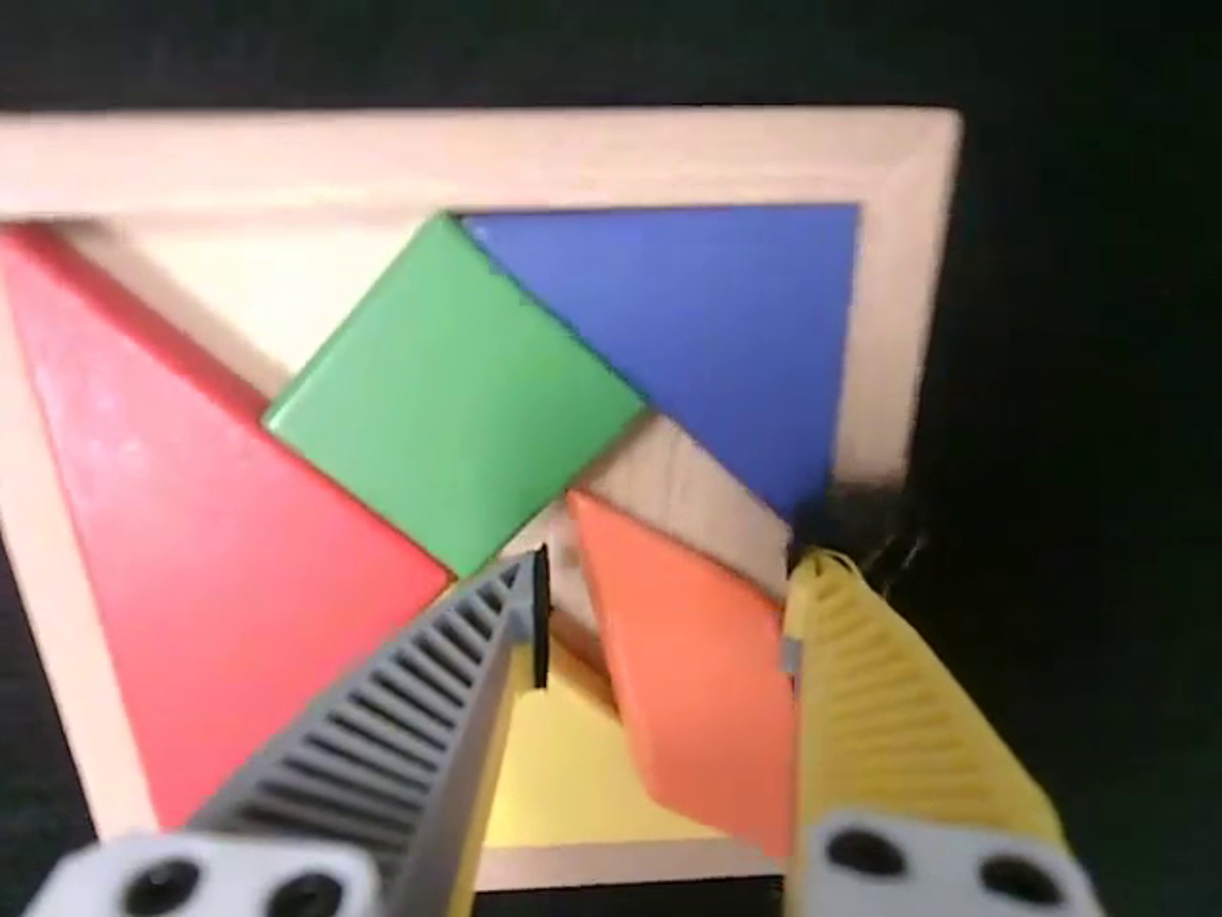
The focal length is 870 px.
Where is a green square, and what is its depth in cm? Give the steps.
Location: (449, 392)
Edge pixels: (350, 313), (557, 493)
Size in the image = √((557 − 350)² + (493 − 313)²) = 274 px
Physical size ≈ 3.5 cm
Depth = focal length × physical size ÷ size in the image = 870 × 3.5 ÷ 274 = 11.1 cm
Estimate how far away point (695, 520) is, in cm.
12.6
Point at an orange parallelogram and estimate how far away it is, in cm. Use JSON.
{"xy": [697, 669], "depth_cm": 13.0}
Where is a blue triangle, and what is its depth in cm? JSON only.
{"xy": [736, 316], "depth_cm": 11.1}
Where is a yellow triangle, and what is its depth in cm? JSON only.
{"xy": [556, 774], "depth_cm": 13.9}
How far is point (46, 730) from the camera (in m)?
0.133
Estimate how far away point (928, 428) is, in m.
0.121
